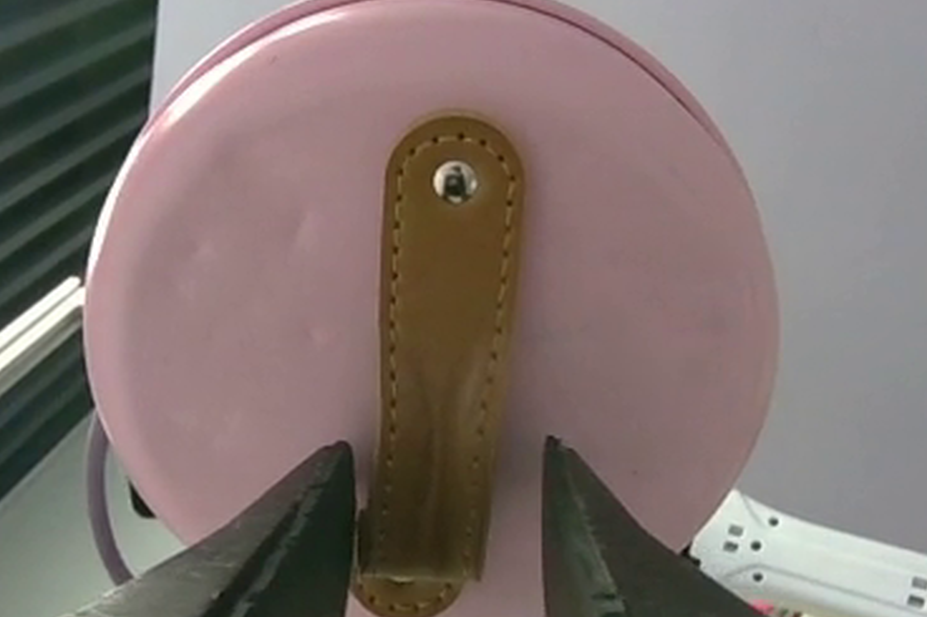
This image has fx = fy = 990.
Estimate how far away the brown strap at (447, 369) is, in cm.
14.3
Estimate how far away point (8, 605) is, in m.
3.09
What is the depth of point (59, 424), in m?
3.74
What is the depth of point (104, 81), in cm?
355.9
